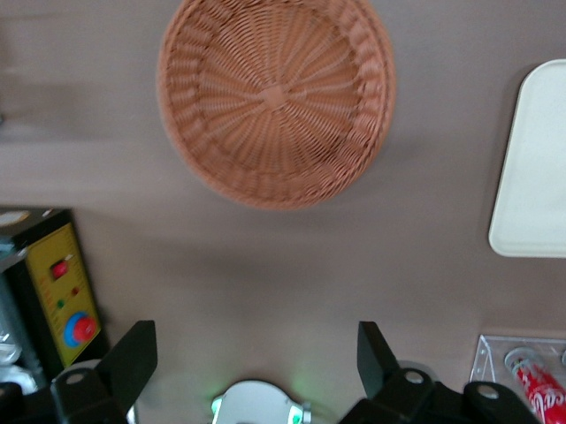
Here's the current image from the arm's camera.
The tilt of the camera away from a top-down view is 23°.
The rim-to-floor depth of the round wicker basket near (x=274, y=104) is 45 mm.
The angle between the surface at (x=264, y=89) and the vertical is 89°.
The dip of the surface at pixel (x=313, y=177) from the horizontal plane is 53°.
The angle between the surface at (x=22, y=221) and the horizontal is 88°.
